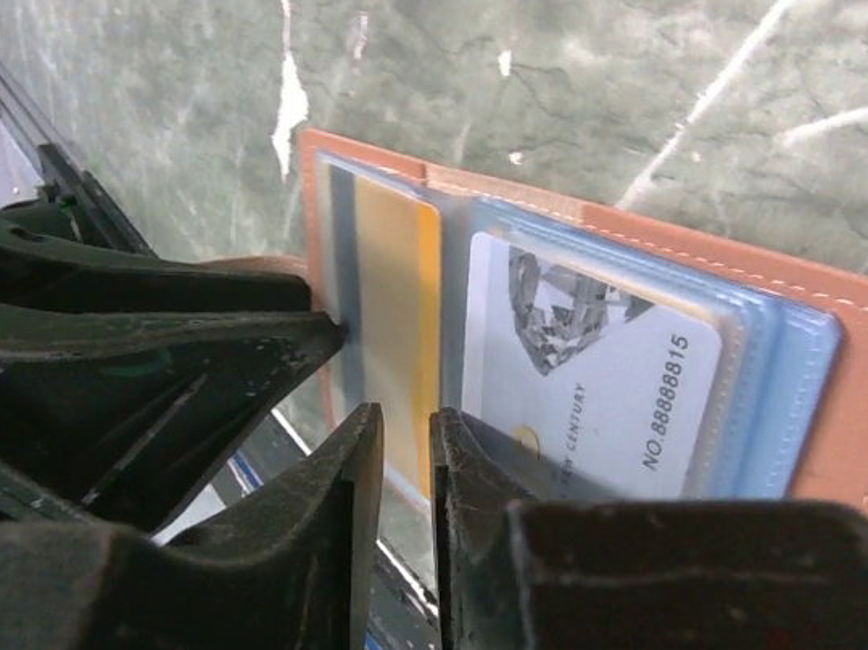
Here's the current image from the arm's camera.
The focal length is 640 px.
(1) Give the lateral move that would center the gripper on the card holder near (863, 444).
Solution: Right 64 mm
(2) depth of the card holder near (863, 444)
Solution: 88 mm
